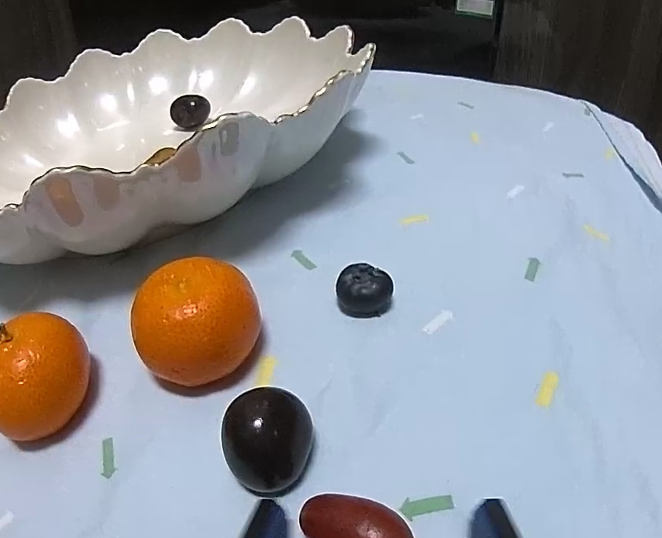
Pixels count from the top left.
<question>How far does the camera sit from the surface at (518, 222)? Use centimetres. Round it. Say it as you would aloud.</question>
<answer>Twenty-two centimetres</answer>
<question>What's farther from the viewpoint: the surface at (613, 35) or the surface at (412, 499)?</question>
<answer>The surface at (613, 35)</answer>
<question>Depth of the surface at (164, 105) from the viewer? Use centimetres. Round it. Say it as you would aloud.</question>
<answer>Thirty-five centimetres</answer>
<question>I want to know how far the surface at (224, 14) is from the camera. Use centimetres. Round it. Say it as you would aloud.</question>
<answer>Fifty-five centimetres</answer>
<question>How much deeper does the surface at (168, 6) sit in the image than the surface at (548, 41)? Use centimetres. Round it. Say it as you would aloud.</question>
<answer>Seven centimetres</answer>
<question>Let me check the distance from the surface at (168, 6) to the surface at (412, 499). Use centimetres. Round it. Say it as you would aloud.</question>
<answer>Sixty-six centimetres</answer>
